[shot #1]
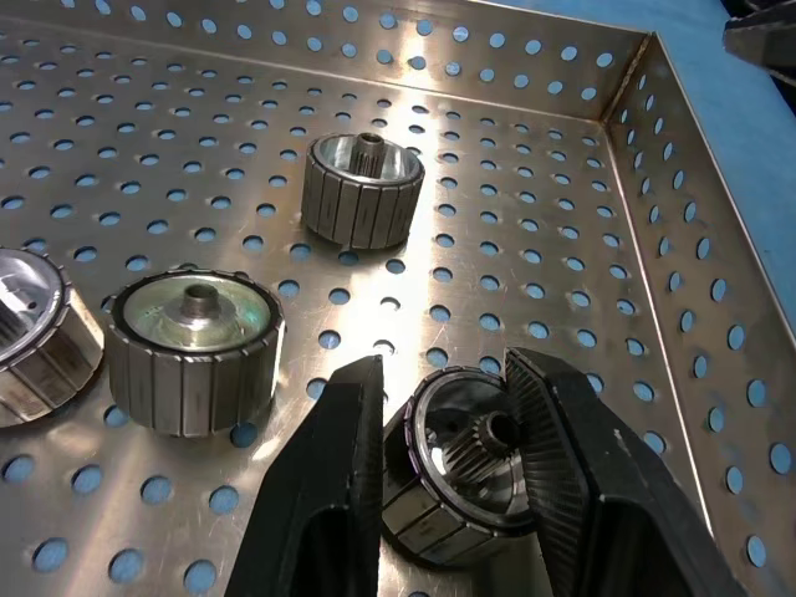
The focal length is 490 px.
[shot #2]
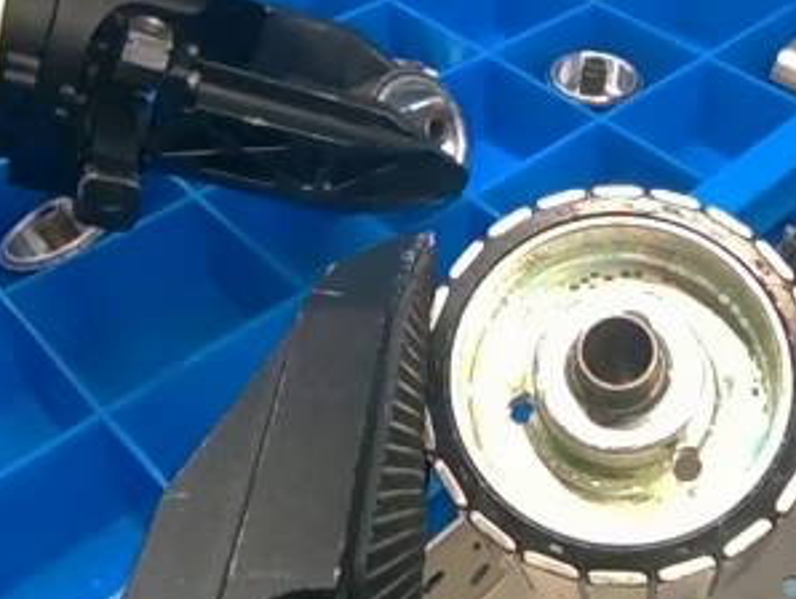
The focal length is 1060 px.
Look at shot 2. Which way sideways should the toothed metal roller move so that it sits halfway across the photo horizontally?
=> left
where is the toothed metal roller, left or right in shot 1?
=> left
